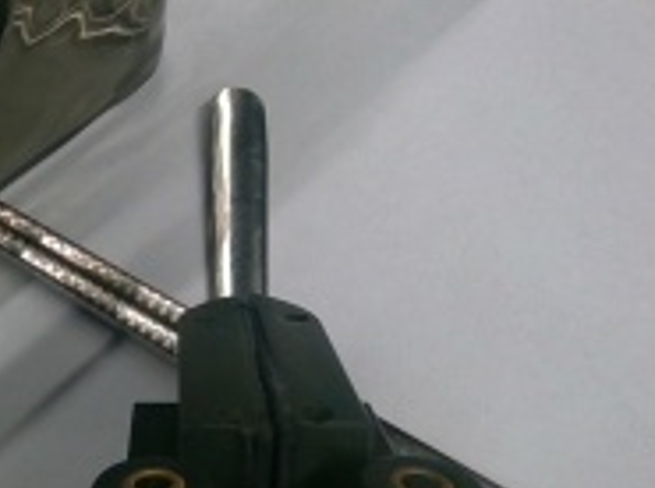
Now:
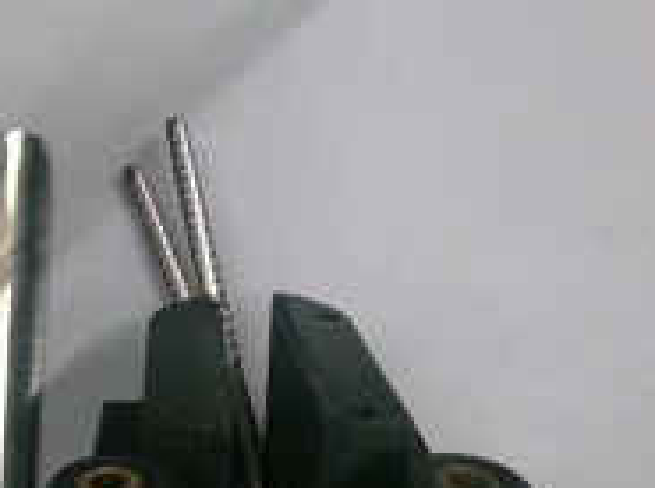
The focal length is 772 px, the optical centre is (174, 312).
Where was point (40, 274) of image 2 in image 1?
[258, 222]
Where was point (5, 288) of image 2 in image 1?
[227, 235]
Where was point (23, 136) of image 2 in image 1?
[234, 93]
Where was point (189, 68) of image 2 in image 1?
[388, 35]
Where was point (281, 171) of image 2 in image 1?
[479, 135]
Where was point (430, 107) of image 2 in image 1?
[618, 80]
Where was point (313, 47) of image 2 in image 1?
[504, 18]
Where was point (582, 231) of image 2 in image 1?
out of view
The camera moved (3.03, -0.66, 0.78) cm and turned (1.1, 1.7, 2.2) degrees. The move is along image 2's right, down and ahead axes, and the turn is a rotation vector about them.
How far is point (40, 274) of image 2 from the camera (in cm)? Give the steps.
In image 1: (258, 222)
Lens distortion: small
Corrected for the turn = (258, 222) rotated by (-1.1, -1.7, -2.2) degrees = (232, 235)
Disparity in x = 232 - 40 = 192 px
Pixels from centre = 232 - 174 = 58 px
Depth = (focal length * move right - pixels from centre * move ahead) / disparity = (772 * 3.03 - 58 * 0.78) / 192 = (2339.16 - 45.24) / 192 = 2293.92 / 192 = 11.9 cm
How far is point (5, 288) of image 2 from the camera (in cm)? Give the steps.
In image 1: (227, 235)
Lens distortion: small
Corrected for the turn = (227, 235) rotated by (-1.1, -1.7, -2.2) degrees = (201, 249)
Disparity in x = 201 - 5 = 196 px
Pixels from centre = 201 - 174 = 27 px
Depth = (focal length * move right - pixels from centre * move ahead) / disparity = (772 * 3.03 - 27 * 0.78) / 196 = (2339.16 - 21.06) / 196 = 2318.1 / 196 = 11.8 cm
